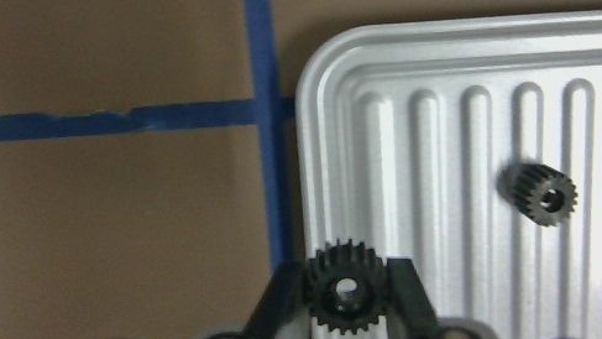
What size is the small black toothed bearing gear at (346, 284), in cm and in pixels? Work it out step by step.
Physical size ≈ 2.1 cm
Edges: (346, 244), (346, 332)
Size in pixels = 332 - 244 = 88 px
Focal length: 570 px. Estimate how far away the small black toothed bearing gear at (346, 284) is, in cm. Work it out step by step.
Depth = focal length · physical size / size in pixels = 570 · 2.1 / 88 = 13.6 cm
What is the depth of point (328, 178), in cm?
22.2
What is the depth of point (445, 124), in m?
0.221
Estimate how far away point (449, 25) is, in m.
0.210
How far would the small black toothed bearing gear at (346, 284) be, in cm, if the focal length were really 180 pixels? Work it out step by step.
Depth = focal length · physical size / size in pixels = 180 · 2.1 / 88 = 4.3 cm
